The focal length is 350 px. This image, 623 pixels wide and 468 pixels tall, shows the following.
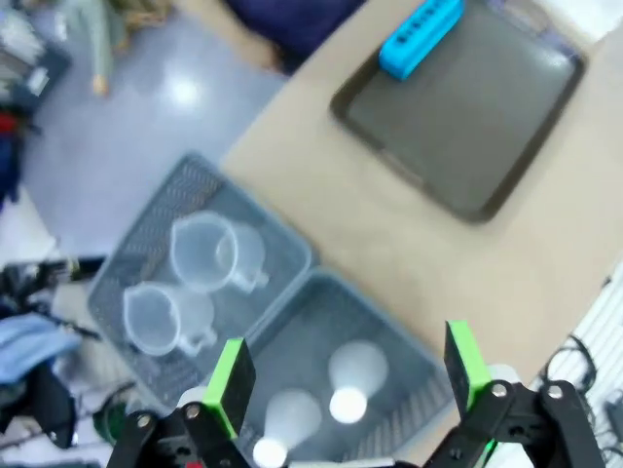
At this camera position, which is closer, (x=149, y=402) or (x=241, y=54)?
(x=241, y=54)

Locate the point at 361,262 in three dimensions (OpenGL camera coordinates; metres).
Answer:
(0.068, -0.033, -0.500)

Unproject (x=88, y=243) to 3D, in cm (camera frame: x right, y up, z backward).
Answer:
(-127.4, -2.0, -171.4)

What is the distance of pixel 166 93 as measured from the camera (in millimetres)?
1654

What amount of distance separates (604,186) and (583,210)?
0.06 metres

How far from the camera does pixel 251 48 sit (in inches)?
24.90

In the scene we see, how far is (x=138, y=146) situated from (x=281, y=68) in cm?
128.2

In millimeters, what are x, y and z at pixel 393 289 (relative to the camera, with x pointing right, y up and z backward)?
(113, -70, -488)

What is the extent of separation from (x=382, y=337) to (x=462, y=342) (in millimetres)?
376

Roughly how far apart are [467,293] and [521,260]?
95 mm

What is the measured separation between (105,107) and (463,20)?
2.00 metres

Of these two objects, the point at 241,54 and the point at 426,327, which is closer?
the point at 426,327

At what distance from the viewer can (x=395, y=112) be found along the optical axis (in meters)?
0.50

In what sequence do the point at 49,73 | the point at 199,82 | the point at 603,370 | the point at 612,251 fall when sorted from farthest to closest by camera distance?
the point at 49,73 > the point at 199,82 > the point at 603,370 > the point at 612,251

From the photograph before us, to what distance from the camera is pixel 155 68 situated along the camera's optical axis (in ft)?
5.54

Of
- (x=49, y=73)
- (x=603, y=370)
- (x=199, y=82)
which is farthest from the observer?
(x=49, y=73)

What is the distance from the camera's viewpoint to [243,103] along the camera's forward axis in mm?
1554

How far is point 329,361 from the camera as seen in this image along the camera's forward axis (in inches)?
19.46

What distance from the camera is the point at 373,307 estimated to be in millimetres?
368

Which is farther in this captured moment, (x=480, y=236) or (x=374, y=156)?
(x=374, y=156)

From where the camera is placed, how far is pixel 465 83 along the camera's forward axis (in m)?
0.48

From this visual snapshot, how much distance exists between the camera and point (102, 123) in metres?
1.75

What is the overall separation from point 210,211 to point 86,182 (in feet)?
5.55
